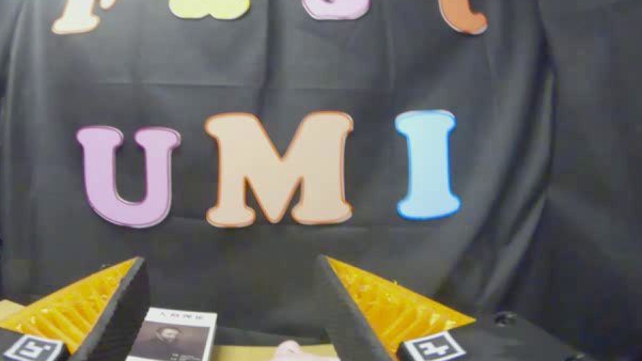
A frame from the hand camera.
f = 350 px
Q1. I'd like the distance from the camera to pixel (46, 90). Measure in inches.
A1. 30.2 inches

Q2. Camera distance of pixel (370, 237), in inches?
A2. 35.7 inches

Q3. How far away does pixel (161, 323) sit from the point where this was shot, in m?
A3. 0.650 meters

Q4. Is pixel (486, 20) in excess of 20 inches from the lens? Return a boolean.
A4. True

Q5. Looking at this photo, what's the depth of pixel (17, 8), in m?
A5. 0.692 meters

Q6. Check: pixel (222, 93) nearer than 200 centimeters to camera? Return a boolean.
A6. True

